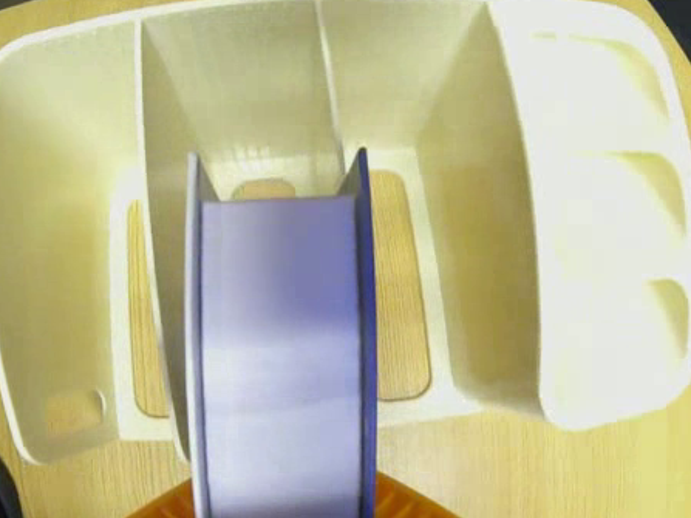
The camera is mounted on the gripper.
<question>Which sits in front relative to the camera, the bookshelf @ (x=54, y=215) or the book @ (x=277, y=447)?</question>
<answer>The book</answer>
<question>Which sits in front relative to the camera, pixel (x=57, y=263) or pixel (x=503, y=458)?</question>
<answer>Pixel (x=57, y=263)</answer>
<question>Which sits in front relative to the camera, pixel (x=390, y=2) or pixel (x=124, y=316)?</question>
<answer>Pixel (x=390, y=2)</answer>
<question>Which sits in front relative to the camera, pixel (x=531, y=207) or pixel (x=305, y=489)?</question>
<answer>Pixel (x=305, y=489)</answer>
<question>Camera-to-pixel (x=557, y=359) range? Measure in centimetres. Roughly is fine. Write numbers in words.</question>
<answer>Twenty centimetres</answer>
